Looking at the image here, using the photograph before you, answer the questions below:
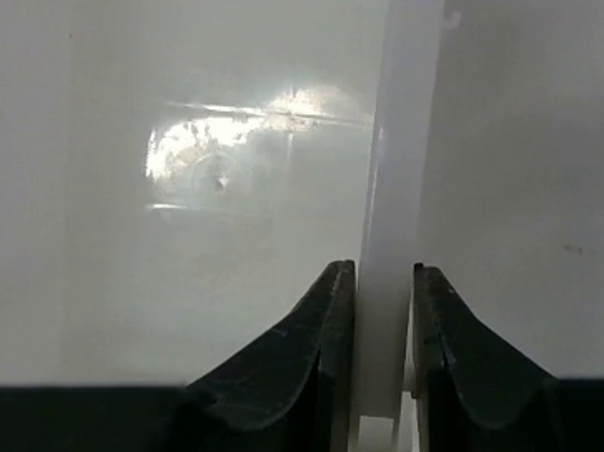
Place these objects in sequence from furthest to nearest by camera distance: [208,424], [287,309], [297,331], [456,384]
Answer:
[287,309]
[297,331]
[456,384]
[208,424]

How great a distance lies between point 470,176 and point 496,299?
1.64 inches

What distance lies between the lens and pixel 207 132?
209mm

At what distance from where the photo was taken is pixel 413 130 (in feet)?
0.414

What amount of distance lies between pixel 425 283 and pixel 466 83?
100 mm

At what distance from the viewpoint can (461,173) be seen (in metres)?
0.207

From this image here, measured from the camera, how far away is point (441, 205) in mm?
210

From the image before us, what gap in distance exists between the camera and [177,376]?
230 mm

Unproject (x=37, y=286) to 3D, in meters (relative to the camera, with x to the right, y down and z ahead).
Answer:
(-0.086, 0.020, 0.228)

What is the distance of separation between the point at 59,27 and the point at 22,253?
74mm

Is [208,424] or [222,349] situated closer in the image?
[208,424]

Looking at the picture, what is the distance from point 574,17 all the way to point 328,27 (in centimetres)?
7.7

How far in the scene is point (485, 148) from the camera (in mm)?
204

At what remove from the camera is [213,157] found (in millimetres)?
210

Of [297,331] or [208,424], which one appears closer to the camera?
[208,424]

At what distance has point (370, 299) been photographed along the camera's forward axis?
125mm

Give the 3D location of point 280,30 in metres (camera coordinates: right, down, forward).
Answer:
(-0.006, -0.060, 0.201)
